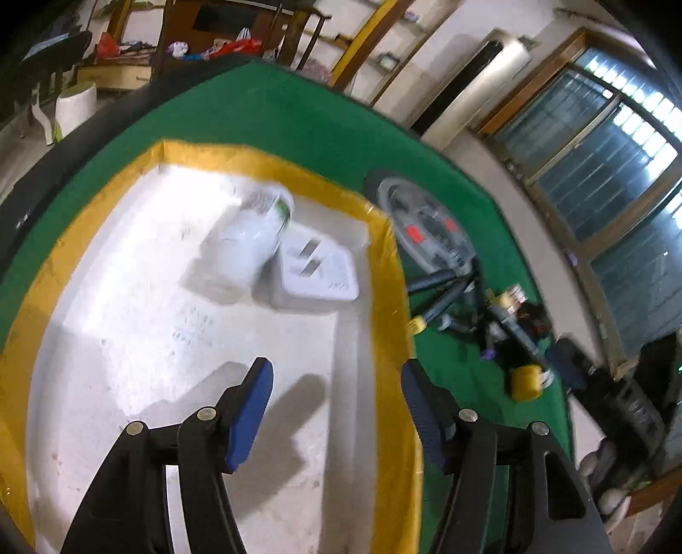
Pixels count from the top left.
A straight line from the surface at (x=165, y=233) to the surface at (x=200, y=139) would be 5.3 in long.
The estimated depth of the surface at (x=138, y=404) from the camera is 3.4 in.
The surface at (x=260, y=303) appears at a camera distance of 5.8 in.
